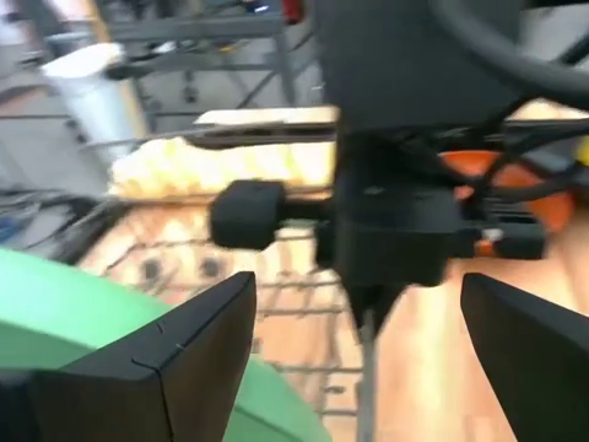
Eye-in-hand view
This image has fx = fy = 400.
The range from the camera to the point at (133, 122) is 271.9 cm.
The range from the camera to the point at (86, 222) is 60.3 cm.
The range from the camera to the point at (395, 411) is 33.4 cm.
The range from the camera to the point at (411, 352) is 37.4 cm.
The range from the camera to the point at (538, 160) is 45.7 cm.
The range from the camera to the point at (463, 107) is 11.2 cm.
